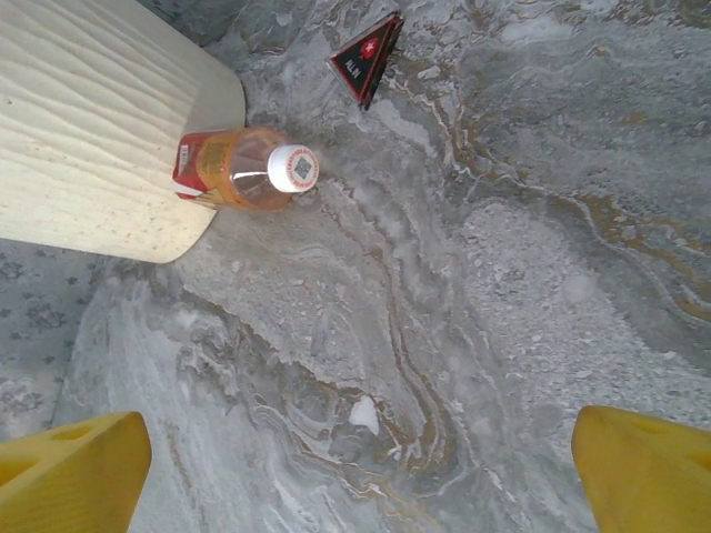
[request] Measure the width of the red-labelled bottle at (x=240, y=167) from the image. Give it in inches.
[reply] 2.1 inches.
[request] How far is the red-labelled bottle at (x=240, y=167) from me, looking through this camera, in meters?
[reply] 0.286 meters.
